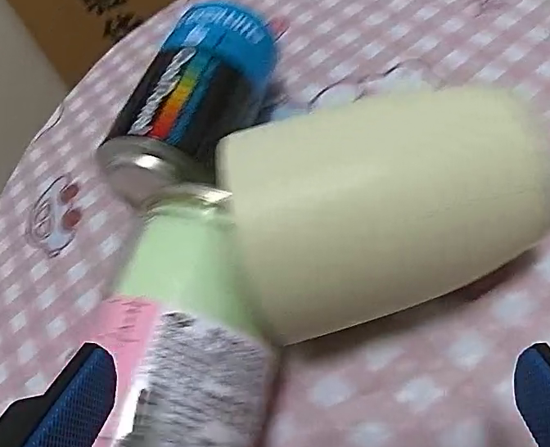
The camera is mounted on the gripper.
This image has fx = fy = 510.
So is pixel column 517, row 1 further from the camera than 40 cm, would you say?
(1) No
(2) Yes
(1) No
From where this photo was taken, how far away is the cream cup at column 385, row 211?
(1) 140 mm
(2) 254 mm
(1) 140 mm
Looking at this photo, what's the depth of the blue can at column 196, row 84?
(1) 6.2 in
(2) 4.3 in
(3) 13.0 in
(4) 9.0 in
(4) 9.0 in
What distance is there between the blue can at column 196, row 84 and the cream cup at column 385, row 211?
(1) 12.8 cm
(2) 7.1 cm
(1) 12.8 cm
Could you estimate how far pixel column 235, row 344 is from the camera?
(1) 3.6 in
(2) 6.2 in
(2) 6.2 in
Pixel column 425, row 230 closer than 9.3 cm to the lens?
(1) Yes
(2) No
(2) No
